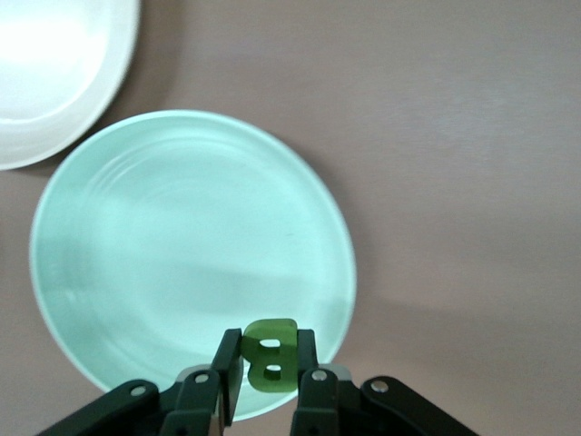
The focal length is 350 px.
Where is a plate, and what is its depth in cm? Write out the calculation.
Location: (184, 227)
Endpoints: (31, 271), (343, 220)
Size in pixels = √((343 − 31)² + (271 − 220)²) = 316 px
Actual size ≈ 19.6 cm
Distance = focal length × actual size / size in pixels = 350 × 19.6 / 316 = 21.7 cm
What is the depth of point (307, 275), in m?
0.224
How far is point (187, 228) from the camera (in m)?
0.227
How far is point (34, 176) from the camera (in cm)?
23.5
